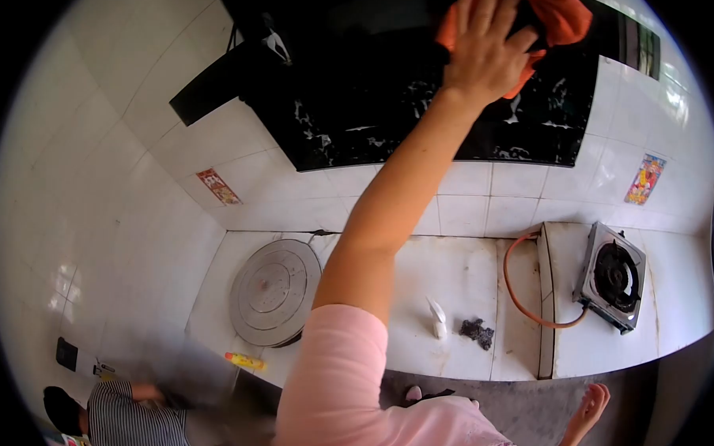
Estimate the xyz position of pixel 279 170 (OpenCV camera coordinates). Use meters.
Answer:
(-0.329, -0.226, 0.994)

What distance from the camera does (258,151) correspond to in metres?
0.900

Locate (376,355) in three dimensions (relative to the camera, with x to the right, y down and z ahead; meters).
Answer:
(0.016, 0.111, 0.183)

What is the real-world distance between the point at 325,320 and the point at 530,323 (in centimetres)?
88.2

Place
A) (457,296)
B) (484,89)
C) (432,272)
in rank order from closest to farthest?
(484,89) → (457,296) → (432,272)

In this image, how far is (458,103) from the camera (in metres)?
0.225

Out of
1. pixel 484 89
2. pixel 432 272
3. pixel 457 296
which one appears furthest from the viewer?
pixel 432 272

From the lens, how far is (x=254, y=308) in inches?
39.51

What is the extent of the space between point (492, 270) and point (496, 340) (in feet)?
0.988

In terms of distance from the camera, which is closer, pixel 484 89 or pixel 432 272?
pixel 484 89

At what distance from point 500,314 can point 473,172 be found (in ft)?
1.742

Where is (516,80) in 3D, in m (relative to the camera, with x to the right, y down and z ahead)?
(0.179, -0.167, 0.198)

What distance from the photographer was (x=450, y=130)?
0.235 meters

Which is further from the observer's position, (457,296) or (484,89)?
(457,296)

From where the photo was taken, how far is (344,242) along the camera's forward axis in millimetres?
252

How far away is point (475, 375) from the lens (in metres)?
0.660

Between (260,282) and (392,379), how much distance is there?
93.8cm

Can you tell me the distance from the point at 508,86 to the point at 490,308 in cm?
82.9

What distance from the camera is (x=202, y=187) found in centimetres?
120.8

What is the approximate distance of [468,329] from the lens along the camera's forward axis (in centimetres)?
74.0

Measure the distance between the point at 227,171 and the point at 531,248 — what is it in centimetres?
144.6

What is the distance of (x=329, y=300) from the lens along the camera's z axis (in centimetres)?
22.8
